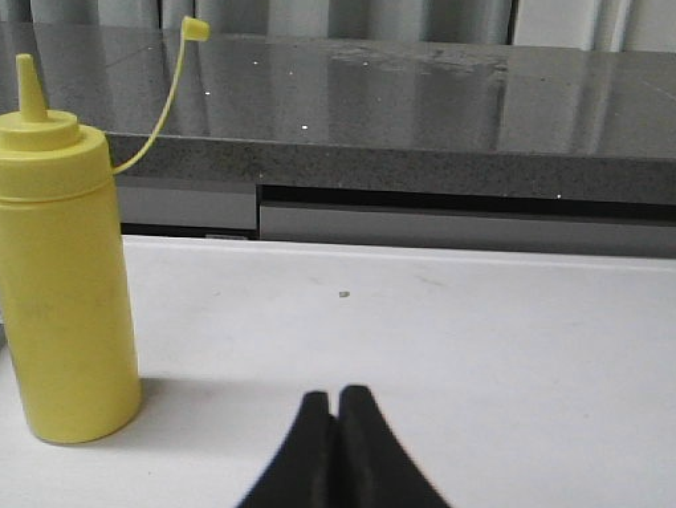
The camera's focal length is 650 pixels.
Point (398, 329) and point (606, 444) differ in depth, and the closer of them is point (606, 444).
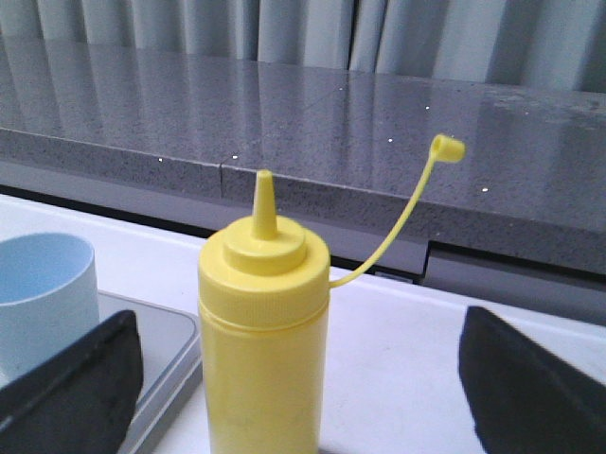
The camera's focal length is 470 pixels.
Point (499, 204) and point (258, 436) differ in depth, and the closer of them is point (258, 436).
